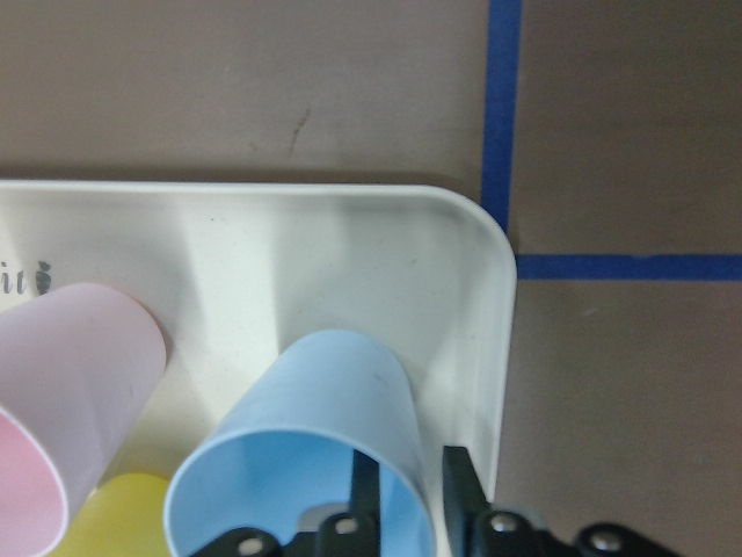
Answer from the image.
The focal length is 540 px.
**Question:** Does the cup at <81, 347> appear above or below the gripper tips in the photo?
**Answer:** above

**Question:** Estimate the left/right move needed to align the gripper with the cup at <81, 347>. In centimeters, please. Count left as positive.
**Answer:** 11.1

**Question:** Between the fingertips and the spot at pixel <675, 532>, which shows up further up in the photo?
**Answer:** the fingertips

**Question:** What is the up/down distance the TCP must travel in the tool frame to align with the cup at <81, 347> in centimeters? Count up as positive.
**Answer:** 3.3

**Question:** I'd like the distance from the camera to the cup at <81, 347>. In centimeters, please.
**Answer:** 18.1

